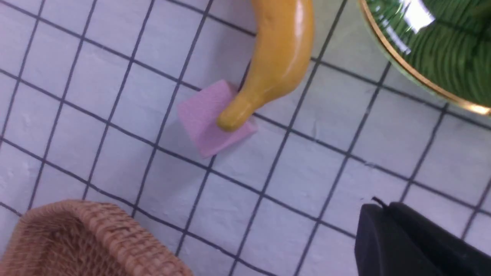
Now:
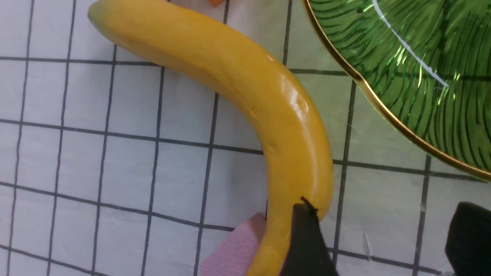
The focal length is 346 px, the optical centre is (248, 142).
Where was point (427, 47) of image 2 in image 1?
out of view
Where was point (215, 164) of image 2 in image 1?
[205, 31]
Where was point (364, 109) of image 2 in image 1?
[350, 18]
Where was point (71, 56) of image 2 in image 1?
out of view
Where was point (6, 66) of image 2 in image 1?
out of view
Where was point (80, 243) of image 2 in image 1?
[55, 70]
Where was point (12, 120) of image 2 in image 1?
out of view
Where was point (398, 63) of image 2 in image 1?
out of view
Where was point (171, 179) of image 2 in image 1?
[160, 34]
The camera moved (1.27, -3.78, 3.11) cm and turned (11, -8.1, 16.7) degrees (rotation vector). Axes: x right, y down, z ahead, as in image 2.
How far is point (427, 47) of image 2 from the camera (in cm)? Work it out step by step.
In image 1: out of view, so can't triangulate
Estimated depth: about 18.3 cm
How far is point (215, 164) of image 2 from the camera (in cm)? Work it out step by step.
In image 1: (205, 31)
Lens distortion: small
With the camera's turn undone = (205, 31) rotated by (-11, 8.1, -16.7) degrees = (235, 110)
Parallax in y = 110 - 164 = -54 px
Pixels from centre = 110 - 142 = -32 px
Depth = (focal length * move down - pixels from centre * move ahead) / parallax = (346 * (-3.78) - (-32) * 3.11) / (-54) = (-1307.88 - (-99.52)) / (-54) = -1208.36 / (-54) = 22.4 cm
